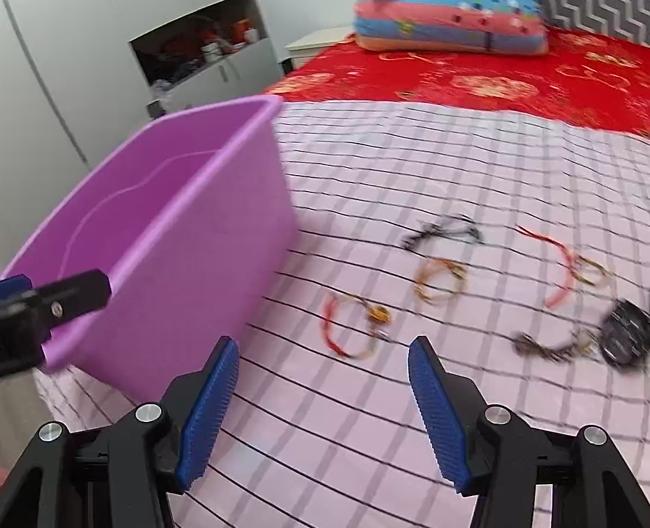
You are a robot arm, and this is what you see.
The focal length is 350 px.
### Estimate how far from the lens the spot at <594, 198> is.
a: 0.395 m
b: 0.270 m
a

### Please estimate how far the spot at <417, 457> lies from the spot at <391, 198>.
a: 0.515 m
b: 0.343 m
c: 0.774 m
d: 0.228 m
b

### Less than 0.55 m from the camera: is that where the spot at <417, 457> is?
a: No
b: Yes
b

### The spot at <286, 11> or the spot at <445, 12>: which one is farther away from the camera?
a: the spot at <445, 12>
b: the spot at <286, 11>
b

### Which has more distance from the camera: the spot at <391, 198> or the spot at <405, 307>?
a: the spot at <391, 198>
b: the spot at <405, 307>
a

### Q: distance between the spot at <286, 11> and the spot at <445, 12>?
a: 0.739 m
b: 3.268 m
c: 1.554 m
c

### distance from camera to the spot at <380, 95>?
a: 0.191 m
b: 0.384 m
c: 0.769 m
c

